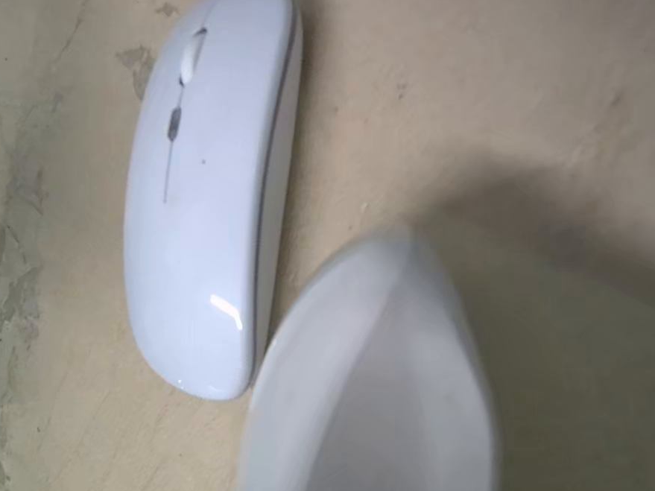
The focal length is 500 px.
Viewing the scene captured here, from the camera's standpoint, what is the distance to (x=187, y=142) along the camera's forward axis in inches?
5.27

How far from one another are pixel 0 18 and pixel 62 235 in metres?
0.149

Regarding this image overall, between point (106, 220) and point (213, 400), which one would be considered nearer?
point (213, 400)

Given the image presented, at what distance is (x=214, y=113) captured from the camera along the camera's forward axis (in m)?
0.131

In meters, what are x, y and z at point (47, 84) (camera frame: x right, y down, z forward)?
(-0.137, -0.072, 0.245)

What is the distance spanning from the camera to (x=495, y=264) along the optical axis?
0.355ft

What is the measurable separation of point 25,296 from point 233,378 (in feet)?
0.539

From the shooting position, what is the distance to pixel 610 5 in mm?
104

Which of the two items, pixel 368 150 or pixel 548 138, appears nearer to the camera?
pixel 548 138

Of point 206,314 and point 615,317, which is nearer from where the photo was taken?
point 615,317

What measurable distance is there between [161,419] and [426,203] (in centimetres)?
11.5

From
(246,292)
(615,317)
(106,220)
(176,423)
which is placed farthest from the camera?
(106,220)

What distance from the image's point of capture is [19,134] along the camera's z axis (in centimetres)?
25.9

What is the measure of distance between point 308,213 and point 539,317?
64mm

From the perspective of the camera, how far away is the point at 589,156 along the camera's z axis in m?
0.102

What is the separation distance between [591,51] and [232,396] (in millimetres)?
110

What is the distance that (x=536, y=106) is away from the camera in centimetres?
10.9

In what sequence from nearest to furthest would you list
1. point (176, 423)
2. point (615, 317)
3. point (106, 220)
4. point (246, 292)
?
point (615, 317) → point (246, 292) → point (176, 423) → point (106, 220)

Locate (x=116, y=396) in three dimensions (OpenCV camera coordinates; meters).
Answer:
(-0.083, 0.055, 0.185)

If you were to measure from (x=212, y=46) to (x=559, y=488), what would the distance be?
12.5cm

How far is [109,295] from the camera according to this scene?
0.195 meters

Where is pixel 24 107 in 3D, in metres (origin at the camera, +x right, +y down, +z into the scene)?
(-0.158, -0.065, 0.259)

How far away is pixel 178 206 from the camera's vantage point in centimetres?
13.3
